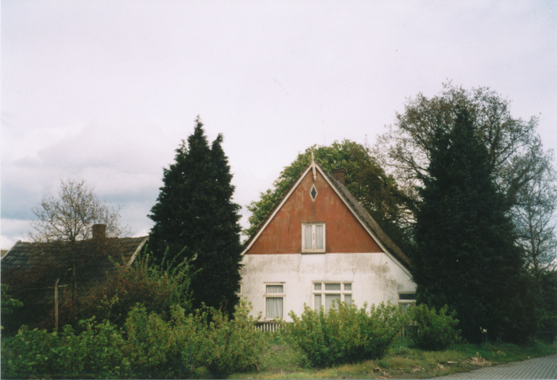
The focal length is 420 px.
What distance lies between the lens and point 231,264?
1897 cm

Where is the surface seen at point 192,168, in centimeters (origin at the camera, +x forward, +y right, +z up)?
(1939, -393, 98)

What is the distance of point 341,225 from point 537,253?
35.4 ft

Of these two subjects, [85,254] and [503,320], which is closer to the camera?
[503,320]

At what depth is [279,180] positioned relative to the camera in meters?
39.1

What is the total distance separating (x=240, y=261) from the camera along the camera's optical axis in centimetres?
2002

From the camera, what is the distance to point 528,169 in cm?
2430

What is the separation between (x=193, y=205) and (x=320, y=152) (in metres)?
21.5

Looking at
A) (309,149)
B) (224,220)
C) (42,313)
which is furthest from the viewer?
(309,149)

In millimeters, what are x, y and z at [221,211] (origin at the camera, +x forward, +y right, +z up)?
(18984, -2527, -958)

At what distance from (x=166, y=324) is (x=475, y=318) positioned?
11.8 m

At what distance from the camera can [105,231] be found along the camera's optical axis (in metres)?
19.1

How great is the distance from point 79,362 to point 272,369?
474cm

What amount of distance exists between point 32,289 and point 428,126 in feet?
80.6

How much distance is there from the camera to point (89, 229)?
18594 millimetres

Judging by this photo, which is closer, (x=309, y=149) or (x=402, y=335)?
(x=402, y=335)

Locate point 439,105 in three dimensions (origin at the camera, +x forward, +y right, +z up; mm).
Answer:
(28062, 10652, 5575)

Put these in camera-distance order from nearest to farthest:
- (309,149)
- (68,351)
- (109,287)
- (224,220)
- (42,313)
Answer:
(68,351), (109,287), (42,313), (224,220), (309,149)

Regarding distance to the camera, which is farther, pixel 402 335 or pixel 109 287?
pixel 402 335

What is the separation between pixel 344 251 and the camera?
20422 mm

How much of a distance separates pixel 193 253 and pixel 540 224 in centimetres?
1789

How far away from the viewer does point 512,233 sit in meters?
16.3

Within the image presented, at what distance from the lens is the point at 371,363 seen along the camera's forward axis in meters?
11.4
